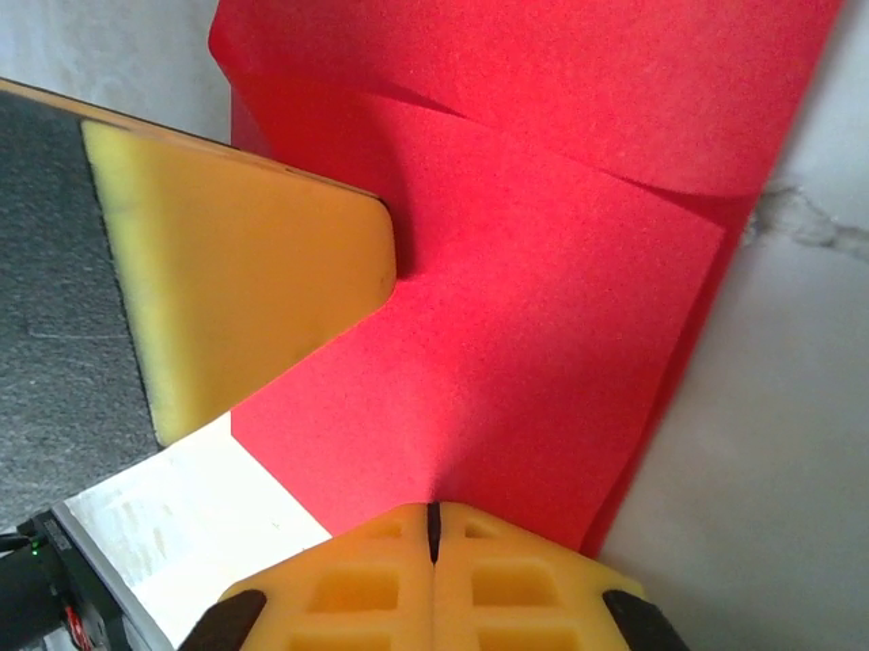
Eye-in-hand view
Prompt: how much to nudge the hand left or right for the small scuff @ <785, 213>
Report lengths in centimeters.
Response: Right by 3.2 cm.

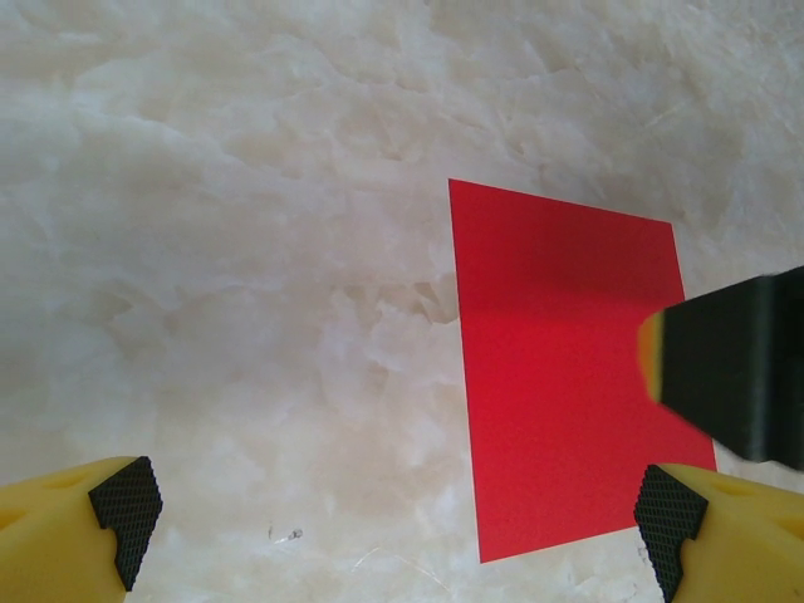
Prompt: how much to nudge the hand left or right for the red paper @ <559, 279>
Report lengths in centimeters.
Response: Right by 9.4 cm.

